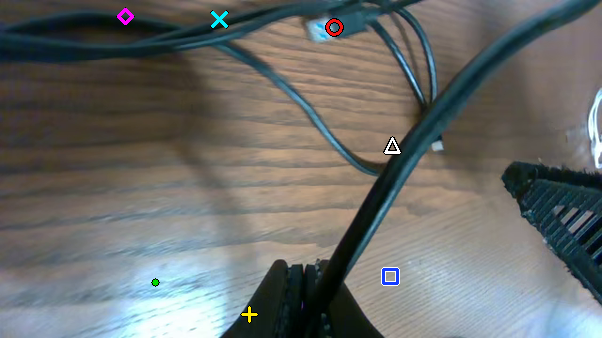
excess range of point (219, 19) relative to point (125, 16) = 0.02 m
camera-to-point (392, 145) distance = 0.21 m
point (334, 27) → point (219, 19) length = 0.06 m
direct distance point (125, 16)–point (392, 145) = 0.16 m
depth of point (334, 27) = 0.16 m
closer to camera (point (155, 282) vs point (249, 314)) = point (249, 314)
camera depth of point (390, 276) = 0.22 m
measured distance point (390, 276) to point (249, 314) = 0.18 m
